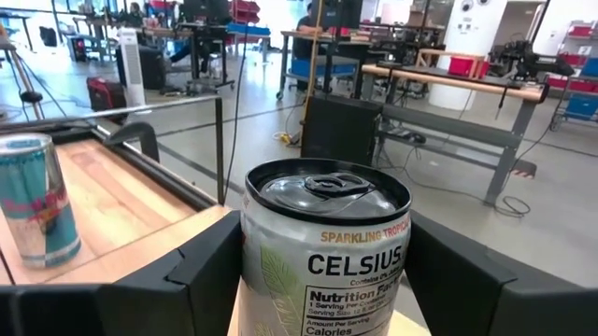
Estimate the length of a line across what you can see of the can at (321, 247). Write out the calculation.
Actual span ≈ 4.7 cm
Edge pixels: (243, 246), (407, 249)
Span in pixels = √((407 - 243)² + (249 - 246)²) = 164 px
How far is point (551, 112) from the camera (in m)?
4.70
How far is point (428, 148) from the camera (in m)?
2.59
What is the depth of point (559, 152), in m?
3.56
